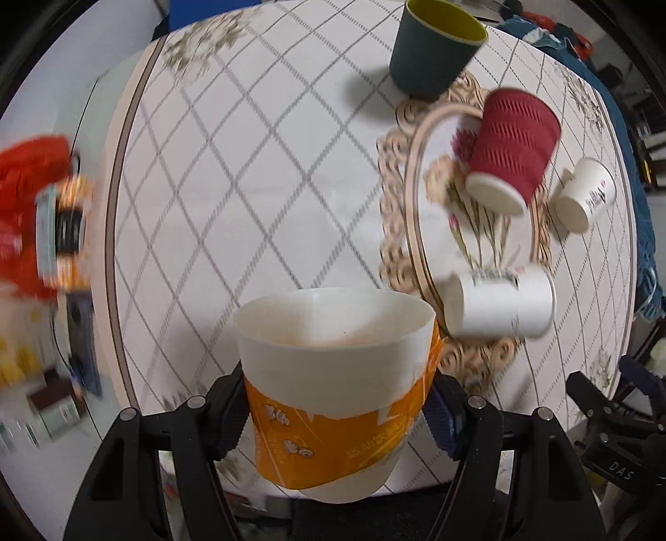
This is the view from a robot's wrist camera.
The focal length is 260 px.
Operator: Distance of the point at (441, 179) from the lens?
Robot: 8.3 inches.
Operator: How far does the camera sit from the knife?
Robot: Not in the image.
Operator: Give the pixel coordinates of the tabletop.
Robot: (249, 187)
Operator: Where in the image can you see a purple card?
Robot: Not in frame.
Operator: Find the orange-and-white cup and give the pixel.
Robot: (333, 374)
